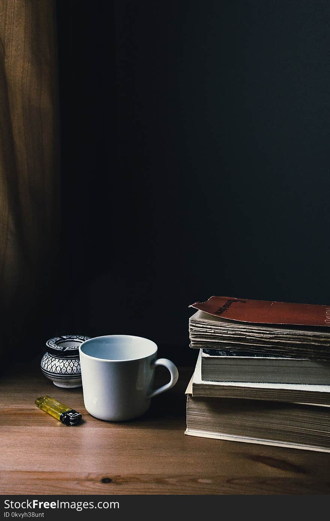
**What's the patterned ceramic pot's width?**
64 millimeters

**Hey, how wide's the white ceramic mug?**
97 millimeters

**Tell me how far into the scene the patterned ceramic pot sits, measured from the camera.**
745 millimeters

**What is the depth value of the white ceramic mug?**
646 millimeters

